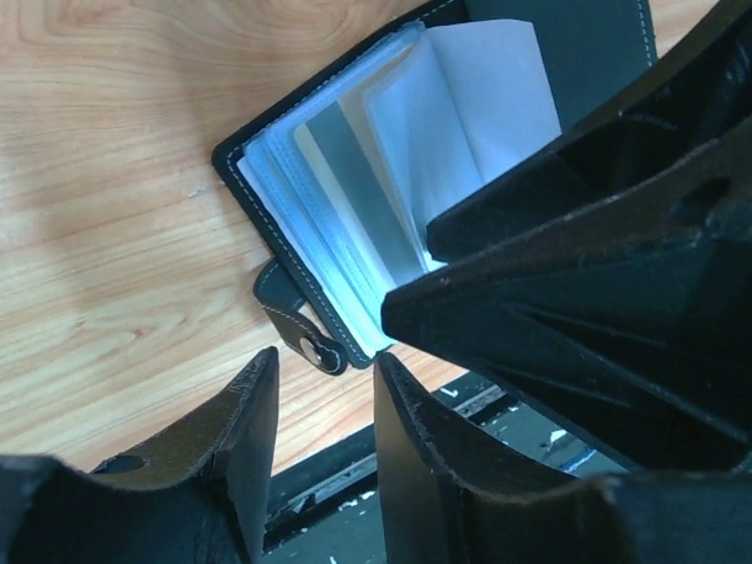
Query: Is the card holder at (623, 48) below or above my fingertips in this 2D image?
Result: above
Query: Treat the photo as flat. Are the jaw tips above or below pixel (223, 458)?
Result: above
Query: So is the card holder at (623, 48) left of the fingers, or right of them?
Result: right
